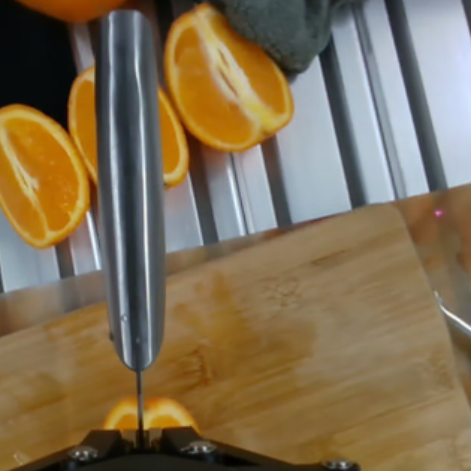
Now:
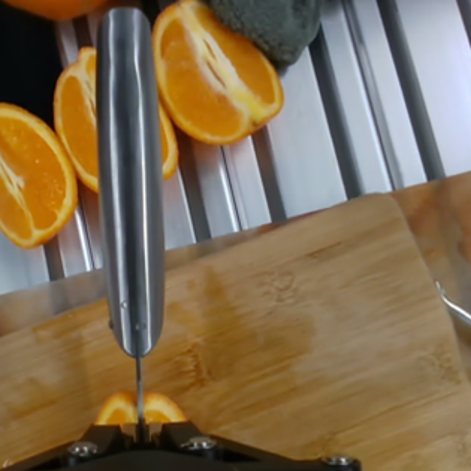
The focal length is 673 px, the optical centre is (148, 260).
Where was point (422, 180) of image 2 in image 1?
[424, 190]
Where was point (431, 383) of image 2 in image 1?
[426, 388]
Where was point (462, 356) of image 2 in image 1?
[457, 362]
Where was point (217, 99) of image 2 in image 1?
[229, 107]
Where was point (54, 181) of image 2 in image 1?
[67, 183]
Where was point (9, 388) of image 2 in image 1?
[20, 382]
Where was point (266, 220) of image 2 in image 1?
[273, 225]
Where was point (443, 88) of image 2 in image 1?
[448, 101]
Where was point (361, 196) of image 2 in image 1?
[365, 206]
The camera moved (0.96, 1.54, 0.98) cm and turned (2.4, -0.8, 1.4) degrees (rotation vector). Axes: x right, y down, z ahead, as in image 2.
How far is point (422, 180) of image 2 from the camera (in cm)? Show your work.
Same point in image 1: (424, 190)
Lens distortion: small
Without the rotation = (424, 190) rotated by (-2.4, 0.8, -1.4) degrees = (433, 211)
Shift in y = 211 - 180 = 31 px
Pixels from centre = 211 - 260 = -49 px
Depth = (focal length * move down - pixels from centre * move ahead) / shift = (673 * 1.54 - (-49) * 0.98) / 31 = (1036.42 - (-48.02)) / 31 = 1084.44 / 31 = 35.0 cm
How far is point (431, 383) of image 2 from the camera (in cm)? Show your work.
Same point in image 1: (426, 388)
Lens distortion: small
Without the rotation = (426, 388) rotated by (-2.4, 0.8, -1.4) degrees = (443, 411)
Shift in y = 411 - 383 = 28 px
Pixels from centre = 411 - 260 = 151 px
Depth = (focal length * move down - pixels from centre * move ahead) / shift = (673 * 1.54 - 151 * 0.98) / 28 = (1036.42 - 147.98) / 28 = 888.44 / 28 = 31.7 cm
